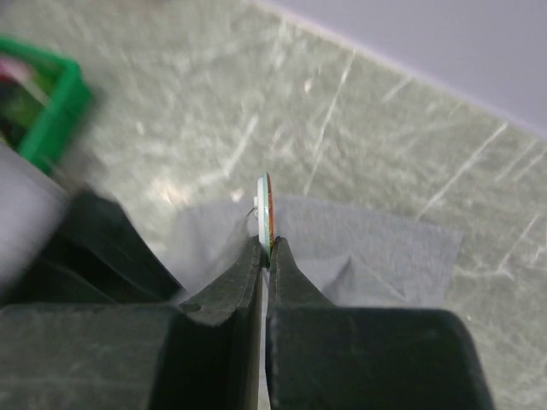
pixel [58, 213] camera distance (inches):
4.6
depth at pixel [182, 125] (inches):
19.2
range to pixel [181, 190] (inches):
18.3
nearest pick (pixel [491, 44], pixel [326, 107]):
pixel [491, 44]
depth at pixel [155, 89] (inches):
19.8
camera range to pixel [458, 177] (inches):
18.0
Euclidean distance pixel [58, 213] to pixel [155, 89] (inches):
17.2
